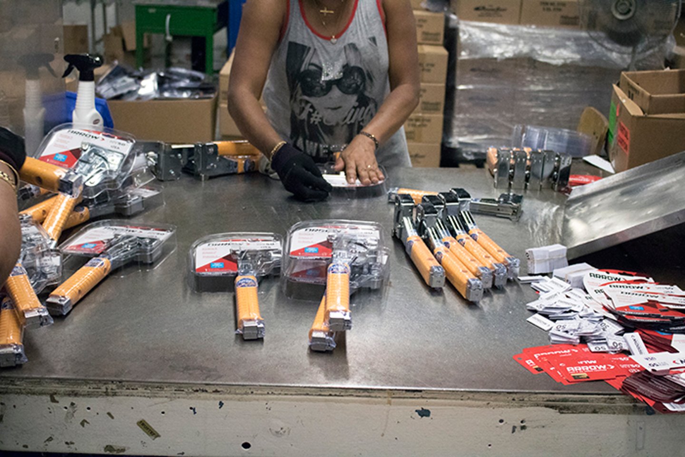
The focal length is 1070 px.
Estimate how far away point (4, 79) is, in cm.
245.9
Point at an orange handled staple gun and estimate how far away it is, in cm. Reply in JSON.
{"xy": [415, 243], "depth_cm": 220.3}
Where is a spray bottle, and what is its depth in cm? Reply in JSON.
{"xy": [35, 99], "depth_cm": 258.2}
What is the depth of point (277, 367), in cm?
185.0
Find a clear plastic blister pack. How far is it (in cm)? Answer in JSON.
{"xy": [109, 255], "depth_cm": 213.0}
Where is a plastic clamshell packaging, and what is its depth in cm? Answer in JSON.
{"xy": [116, 229], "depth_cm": 224.9}
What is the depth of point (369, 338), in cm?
193.9
